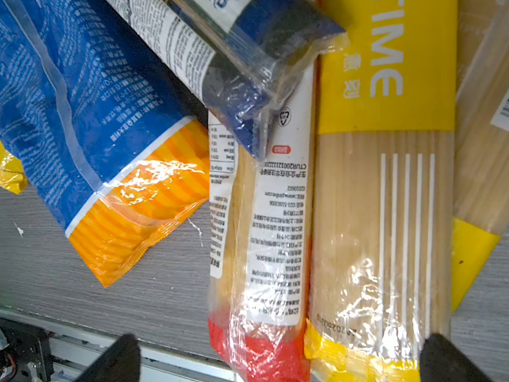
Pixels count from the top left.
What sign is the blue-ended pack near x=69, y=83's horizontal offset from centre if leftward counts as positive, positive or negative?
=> positive
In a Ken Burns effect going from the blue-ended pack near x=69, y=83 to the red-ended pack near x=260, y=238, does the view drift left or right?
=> right
